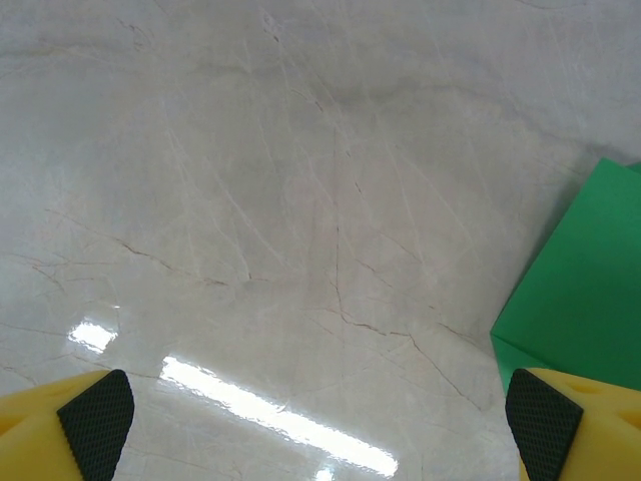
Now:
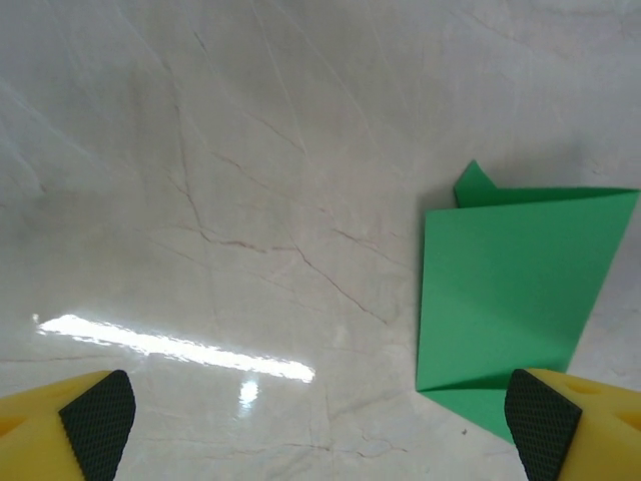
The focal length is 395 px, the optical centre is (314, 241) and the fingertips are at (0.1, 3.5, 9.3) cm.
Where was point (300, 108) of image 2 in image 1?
[422, 232]
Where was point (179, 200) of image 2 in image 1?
[330, 291]
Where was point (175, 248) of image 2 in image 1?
[322, 324]
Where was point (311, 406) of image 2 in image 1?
[408, 473]
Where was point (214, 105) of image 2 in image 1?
[362, 228]
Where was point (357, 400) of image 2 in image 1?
[449, 477]
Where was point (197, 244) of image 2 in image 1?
[337, 323]
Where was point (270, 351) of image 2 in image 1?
[379, 416]
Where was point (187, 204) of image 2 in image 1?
[335, 294]
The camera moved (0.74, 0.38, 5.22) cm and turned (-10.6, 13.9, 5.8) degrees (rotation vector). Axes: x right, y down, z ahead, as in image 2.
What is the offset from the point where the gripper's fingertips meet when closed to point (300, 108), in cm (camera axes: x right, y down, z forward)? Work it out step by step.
Match in image 1: (422, 232)
Lens distortion: small
Corrected for the turn = (422, 232) rotated by (10.6, -13.9, -5.8) degrees = (320, 153)
Parallax in y = 153 - 108 = 45 px
Pixels from centre = 153 - 241 = -88 px
Depth = (focal length * move down - pixels from centre * move ahead) / parallax = (395 * 0.38 - (-88) * 5.22) / 45 = (150.1 - (-459.36)) / 45 = 609.46 / 45 = 13.5 cm
Right of the camera = (x - centre x) * depth / focal length = (300 - 314) * 13.5 / 395 = -0.5 cm
Down from the camera = (y - centre y) * depth / focal length = (108 - 241) * 13.5 / 395 = -4.5 cm
Offset = (right, down, depth) - fingertips = (-0.5, -4.5, 13.5) - (0.1, 3.5, 9.3) = (-0.6, -8.0, 4.2) cm
Is that point where the fingertips would close? no
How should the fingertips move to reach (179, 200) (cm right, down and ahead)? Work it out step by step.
Match in image 1: (330, 291)
Lens distortion: small
Corrected for the turn = (330, 291) rotated by (10.6, -13.9, -5.8) degrees = (234, 221)
Parallax in x = 234 - 179 = 55 px
Pixels from centre = 234 - 314 = -80 px
Depth = (focal length * move right - pixels from centre * move ahead) / parallax = (395 * 0.74 - (-80) * 5.22) / 55 = (292.3 - (-417.6)) / 55 = 709.9 / 55 = 12.9 cm
Right of the camera = (x - centre x) * depth / focal length = (179 - 314) * 12.9 / 395 = -4.4 cm
Down from the camera = (y - centre y) * depth / focal length = (200 - 241) * 12.9 / 395 = -1.3 cm
Offset = (right, down, depth) - fingertips = (-4.4, -1.3, 12.9) - (0.1, 3.5, 9.3) = (-4.5, -4.8, 3.6) cm
Is that point where the fingertips would close? no
